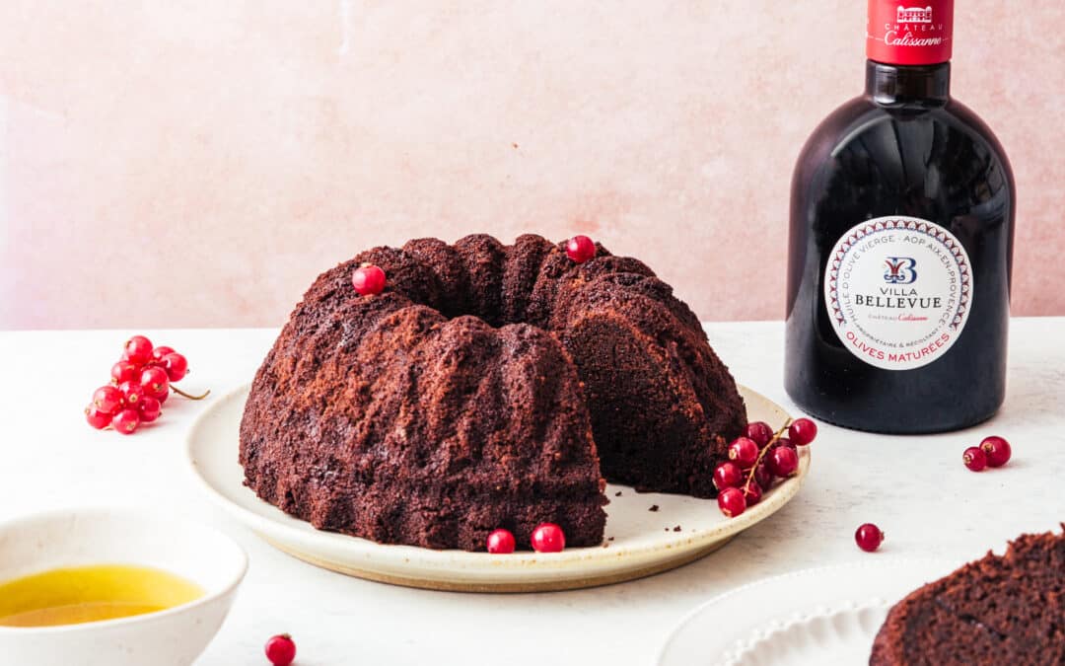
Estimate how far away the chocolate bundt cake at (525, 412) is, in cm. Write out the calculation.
Edge pixels: (242, 412), (748, 412)
True span ~ 18.2 cm
Span in pixels = 748 - 242 = 506 px
Focal length ~ 2710 px
Distance = focal length * true span / span in pixels = 2710 * 18.2 / 506 = 97.5 cm
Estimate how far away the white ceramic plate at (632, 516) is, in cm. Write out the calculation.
Edge pixels: (183, 449), (777, 512)
True span ~ 20.8 cm
Span in pixels = sqrt((777 - 183)**2 + (512 - 449)**2) = 597 px
Distance = focal length * true span / span in pixels = 2710 * 20.8 / 597 = 94.4 cm
